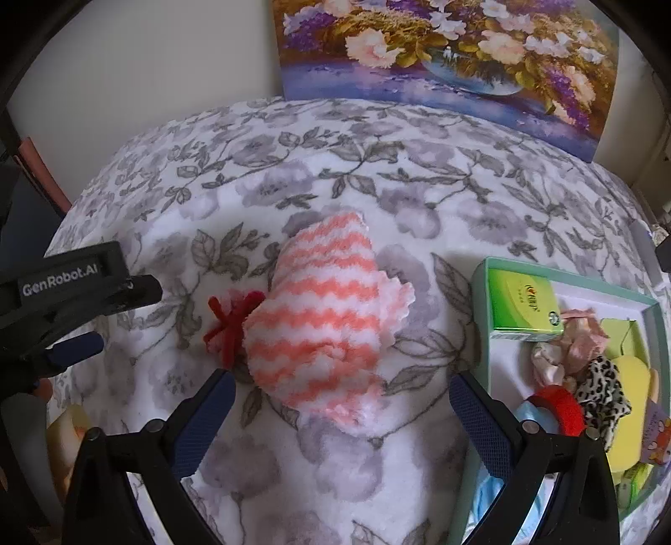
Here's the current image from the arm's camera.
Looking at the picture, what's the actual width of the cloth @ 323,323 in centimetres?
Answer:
8.3
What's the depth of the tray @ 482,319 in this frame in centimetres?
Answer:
14.5
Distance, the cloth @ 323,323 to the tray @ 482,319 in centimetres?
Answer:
9.9
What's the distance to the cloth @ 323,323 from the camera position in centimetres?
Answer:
14.2
